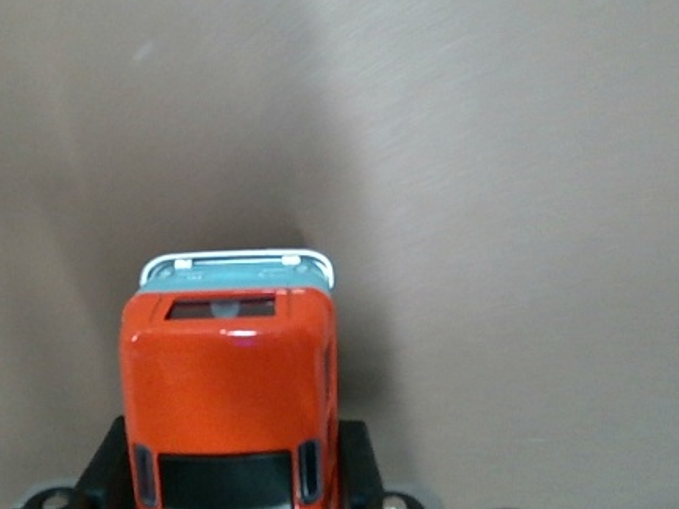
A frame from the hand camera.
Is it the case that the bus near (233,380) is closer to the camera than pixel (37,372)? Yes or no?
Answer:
yes
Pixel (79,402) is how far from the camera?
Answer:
18.5 cm
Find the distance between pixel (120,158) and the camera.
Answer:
17.1 cm
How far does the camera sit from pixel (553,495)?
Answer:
20.7 cm
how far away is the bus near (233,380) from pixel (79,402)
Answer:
8.8 cm
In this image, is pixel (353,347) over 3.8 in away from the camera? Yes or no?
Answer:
yes
